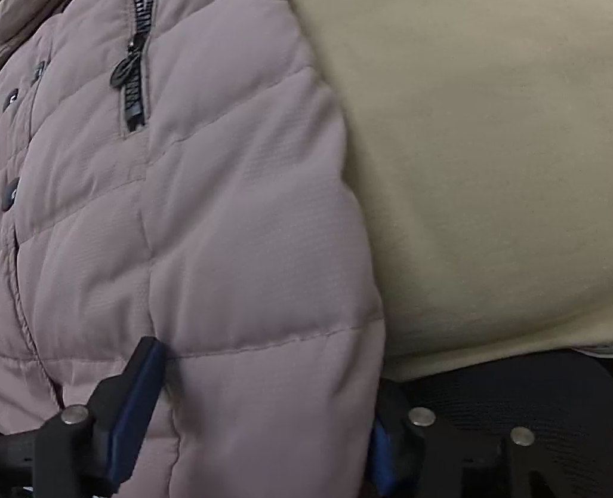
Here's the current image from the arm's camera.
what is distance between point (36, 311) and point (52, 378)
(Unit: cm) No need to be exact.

approx 4 cm

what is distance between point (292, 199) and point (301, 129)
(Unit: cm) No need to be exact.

approx 2 cm

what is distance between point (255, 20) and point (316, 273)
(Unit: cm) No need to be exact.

approx 10 cm

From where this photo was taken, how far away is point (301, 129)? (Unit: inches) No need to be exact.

4 in or so.

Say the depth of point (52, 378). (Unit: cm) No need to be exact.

Close to 16 cm.

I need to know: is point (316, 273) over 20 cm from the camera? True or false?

False

